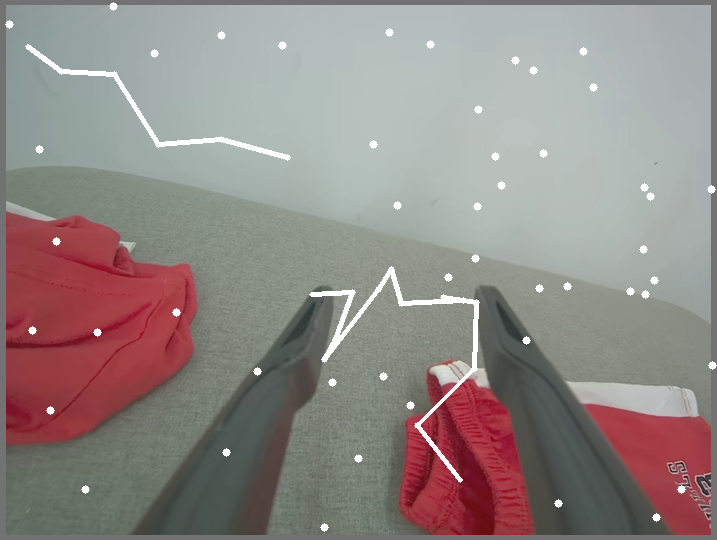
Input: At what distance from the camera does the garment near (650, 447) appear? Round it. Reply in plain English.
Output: The scene depth at the garment near (650, 447) is 10 inches.
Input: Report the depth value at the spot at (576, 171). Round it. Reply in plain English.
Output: In this image, the depth of the spot at (576, 171) is roughly 23 inches.
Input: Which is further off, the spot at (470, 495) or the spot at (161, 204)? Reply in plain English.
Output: Between the spot at (470, 495) and the spot at (161, 204), the greater distance from the camera belongs to the spot at (161, 204).
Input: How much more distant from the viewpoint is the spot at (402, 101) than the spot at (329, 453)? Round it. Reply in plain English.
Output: The difference in camera distance, the spot at (402, 101) minus the spot at (329, 453), is 12 inches.
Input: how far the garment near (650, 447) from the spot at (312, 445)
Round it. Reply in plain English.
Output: The distance from the garment near (650, 447) to the spot at (312, 445) is 10 inches.
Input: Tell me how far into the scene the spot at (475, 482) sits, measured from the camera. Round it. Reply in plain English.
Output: The distance from the camera to the spot at (475, 482) is 7 inches.
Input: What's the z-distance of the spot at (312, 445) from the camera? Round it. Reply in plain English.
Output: The scene depth at the spot at (312, 445) is 8 inches.
